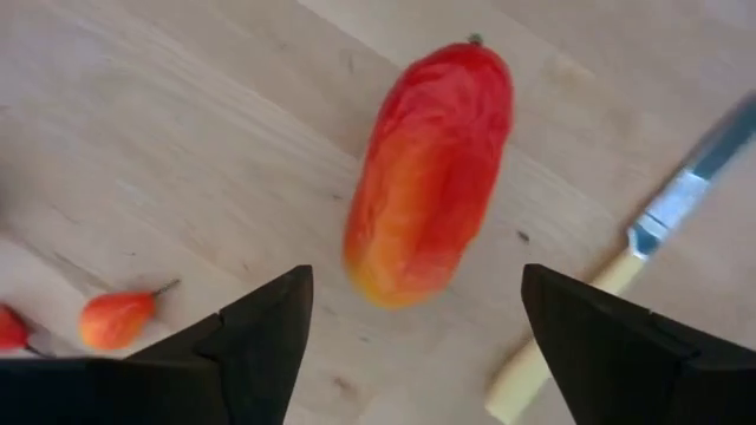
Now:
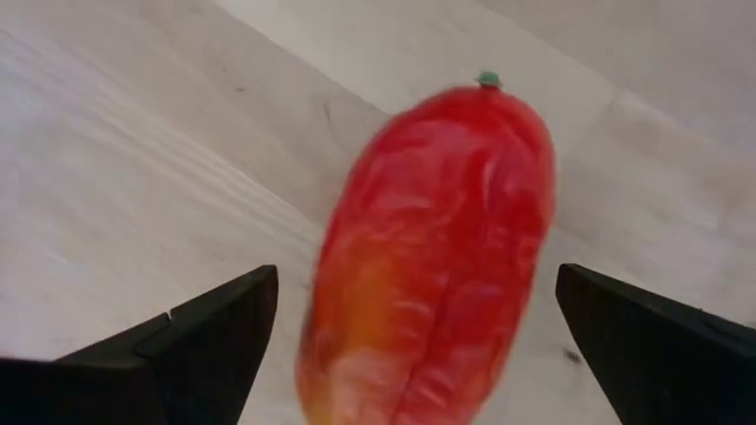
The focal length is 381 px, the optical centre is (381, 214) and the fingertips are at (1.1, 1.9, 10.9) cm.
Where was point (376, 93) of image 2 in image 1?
[390, 50]
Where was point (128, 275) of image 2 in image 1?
[189, 196]
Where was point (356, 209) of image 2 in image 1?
[393, 121]
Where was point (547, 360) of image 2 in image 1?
[503, 241]
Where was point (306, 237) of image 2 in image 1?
[334, 160]
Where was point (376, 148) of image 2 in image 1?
[404, 82]
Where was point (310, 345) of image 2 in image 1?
[355, 218]
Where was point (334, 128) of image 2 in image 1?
[356, 75]
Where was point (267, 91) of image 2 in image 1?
[304, 47]
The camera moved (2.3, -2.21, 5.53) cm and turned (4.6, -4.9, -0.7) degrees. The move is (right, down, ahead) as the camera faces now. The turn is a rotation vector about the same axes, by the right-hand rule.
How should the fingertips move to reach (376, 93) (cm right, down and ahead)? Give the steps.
Match in image 1: (390, 50)
Lens distortion: small
With the camera's turn undone = (390, 50) rotated by (-4.6, 4.9, 0.7) degrees = (424, 85)
Disparity in x = 424 - 376 = 48 px
Pixels from centre = 424 - 381 = 43 px
Depth = (focal length * move right - pixels from centre * move ahead) / disparity = (381 * 2.3 - 43 * 5.53) / 48 = (876.3 - 237.79) / 48 = 638.51 / 48 = 13.3 cm
Right of the camera = (x - centre x) * depth / focal length = (376 - 381) * 13.3 / 381 = -0.2 cm
Down from the camera = (y - centre y) * depth / focal length = (93 - 214) * 13.3 / 381 = -4.2 cm
Offset = (right, down, depth) - fingertips = (-0.2, -4.2, 13.3) - (1.1, 1.9, 10.9) = (-1.3, -6.1, 2.4) cm
Would the fingertips close on that exact spot? no
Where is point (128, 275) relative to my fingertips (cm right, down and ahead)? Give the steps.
Match in image 1: (189, 196)
Lens distortion: small
With the camera's turn undone = (189, 196) rotated by (-4.6, 4.9, 0.7) degrees = (228, 225)
Disparity in x = 228 - 128 = 100 px
Pixels from centre = 228 - 381 = -153 px
Depth = (focal length * move right - pixels from centre * move ahead) / disparity = (381 * 2.3 - (-153) * 5.53) / 100 = (876.3 - (-846.09)) / 100 = 1722.39 / 100 = 17.2 cm
Right of the camera: about -11.6 cm
Down from the camera: about 2.8 cm
Offset = (right, down, depth) - fingertips = (-11.6, 2.8, 17.2) - (1.1, 1.9, 10.9) = (-12.7, 0.9, 6.3) cm
Would the fingertips close on that exact spot? no
